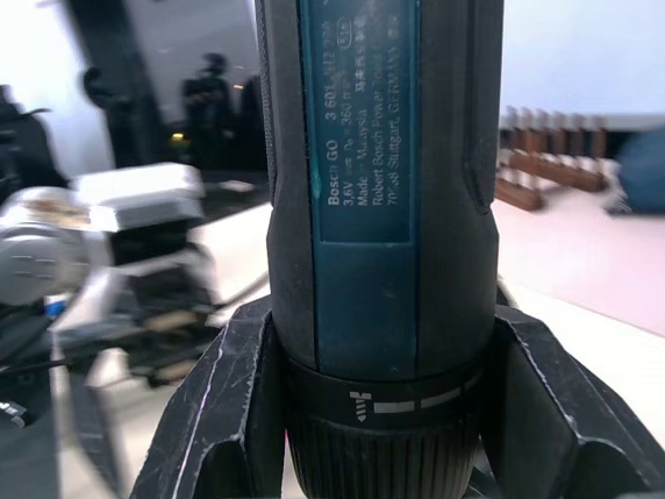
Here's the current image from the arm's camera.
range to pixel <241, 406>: 0.059 m.
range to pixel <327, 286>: 0.065 m.
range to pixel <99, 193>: 0.197 m.
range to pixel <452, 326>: 0.066 m.
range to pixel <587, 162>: 0.662 m.
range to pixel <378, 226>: 0.062 m.
